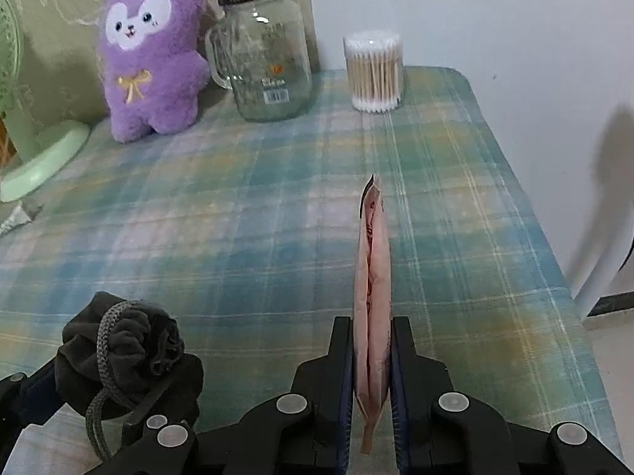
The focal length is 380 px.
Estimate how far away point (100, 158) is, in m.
0.363
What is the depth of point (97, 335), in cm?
11.8
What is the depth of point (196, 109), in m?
0.384
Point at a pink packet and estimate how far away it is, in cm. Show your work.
Location: (370, 327)
Opposite edges: (353, 314), (391, 314)
Apparent span = 391 − 353 = 38 px
Physical span ≈ 1.1 cm
Distance from the camera = focal length × physical span ÷ apparent span = 380 × 1.1 ÷ 38 = 11.0 cm
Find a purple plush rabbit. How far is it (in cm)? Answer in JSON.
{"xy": [156, 70], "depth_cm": 32.9}
